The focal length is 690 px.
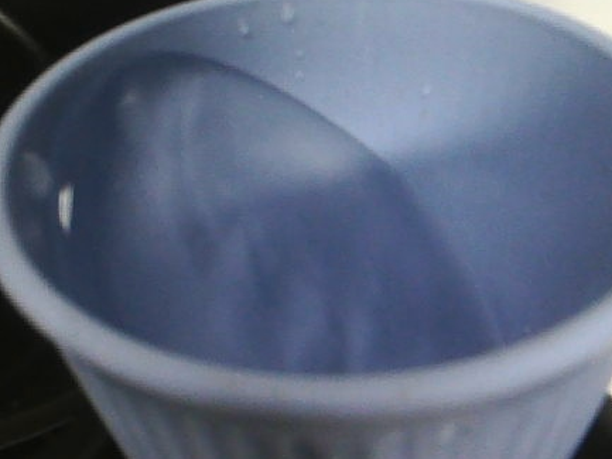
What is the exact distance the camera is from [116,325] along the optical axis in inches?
3.91

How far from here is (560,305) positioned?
0.328ft

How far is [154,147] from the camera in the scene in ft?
0.341

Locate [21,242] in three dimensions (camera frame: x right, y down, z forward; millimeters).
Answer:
(-29, 1, 73)

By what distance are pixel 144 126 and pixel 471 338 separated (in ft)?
0.229

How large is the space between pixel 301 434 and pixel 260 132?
0.067 meters

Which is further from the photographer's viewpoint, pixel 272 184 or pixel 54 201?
pixel 272 184

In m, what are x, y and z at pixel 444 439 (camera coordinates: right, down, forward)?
(0.012, 0.018, 0.059)

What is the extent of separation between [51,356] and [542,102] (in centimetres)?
18.4

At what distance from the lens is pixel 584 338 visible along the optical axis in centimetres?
5.9

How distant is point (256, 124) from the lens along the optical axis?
0.114 metres

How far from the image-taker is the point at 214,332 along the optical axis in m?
0.123

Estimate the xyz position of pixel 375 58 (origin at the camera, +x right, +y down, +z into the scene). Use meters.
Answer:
(0.011, -0.028, 0.111)

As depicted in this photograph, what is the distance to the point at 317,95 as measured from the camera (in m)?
0.116

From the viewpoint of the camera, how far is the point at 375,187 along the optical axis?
4.94 inches

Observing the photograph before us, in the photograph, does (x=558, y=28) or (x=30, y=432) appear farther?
(x=30, y=432)

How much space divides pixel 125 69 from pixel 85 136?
1.2 centimetres

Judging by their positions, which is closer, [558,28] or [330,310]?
[558,28]

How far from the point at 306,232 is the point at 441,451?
6.9 centimetres

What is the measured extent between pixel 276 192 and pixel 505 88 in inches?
1.66

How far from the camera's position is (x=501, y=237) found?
0.114 m
